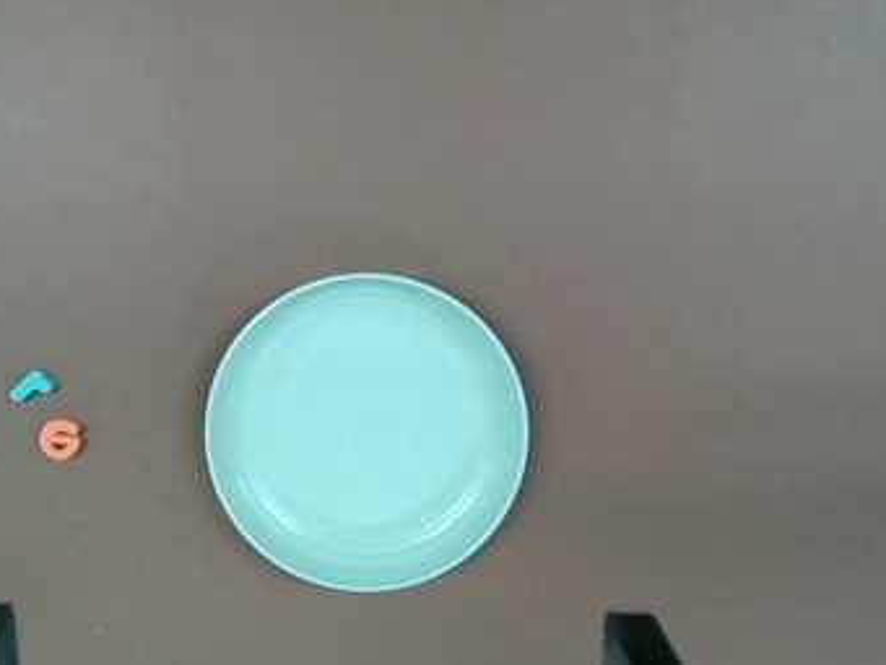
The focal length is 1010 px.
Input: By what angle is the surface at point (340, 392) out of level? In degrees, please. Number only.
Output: 2
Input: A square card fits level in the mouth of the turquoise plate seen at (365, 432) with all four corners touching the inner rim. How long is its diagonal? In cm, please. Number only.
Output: 18.7
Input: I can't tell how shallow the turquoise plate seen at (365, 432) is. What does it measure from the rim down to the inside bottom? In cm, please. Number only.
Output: 1.8
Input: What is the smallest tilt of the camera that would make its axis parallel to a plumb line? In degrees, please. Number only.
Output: 8
